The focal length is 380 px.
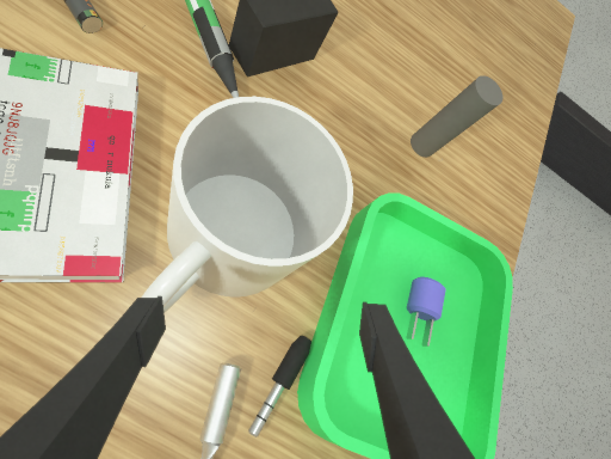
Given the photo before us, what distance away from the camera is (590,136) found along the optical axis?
4.703 feet

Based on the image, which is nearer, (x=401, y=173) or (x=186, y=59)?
(x=186, y=59)

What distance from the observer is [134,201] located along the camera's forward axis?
231mm

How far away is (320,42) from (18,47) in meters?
0.202

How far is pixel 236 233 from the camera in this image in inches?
9.60

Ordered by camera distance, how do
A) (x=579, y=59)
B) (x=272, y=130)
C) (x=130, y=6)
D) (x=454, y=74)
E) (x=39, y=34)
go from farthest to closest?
(x=579, y=59)
(x=454, y=74)
(x=130, y=6)
(x=39, y=34)
(x=272, y=130)

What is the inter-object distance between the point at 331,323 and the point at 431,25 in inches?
12.98

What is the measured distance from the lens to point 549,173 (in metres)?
1.613

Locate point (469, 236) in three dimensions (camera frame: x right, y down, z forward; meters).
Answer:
(0.122, 0.005, 0.284)

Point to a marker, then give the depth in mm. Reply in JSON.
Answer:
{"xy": [214, 42], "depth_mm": 268}

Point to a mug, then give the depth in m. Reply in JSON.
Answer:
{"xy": [251, 199], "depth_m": 0.255}

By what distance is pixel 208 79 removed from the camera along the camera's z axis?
277 millimetres

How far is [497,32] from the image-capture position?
1.408ft

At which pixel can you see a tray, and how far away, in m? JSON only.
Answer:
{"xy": [456, 337], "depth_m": 0.280}

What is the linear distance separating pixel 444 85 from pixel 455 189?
0.111 meters

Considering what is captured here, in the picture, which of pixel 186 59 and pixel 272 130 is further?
pixel 186 59

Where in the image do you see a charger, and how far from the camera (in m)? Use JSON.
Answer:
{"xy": [425, 305], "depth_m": 0.256}

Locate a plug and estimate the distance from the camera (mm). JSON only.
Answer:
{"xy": [282, 380], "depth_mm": 218}

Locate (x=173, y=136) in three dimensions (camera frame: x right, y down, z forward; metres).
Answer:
(-0.087, -0.061, 0.253)

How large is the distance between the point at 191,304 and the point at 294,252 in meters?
0.069

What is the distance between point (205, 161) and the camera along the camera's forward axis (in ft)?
0.725

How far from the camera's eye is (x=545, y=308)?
1.364 m

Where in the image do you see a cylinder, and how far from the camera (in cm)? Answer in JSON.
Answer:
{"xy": [457, 116], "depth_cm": 28.1}
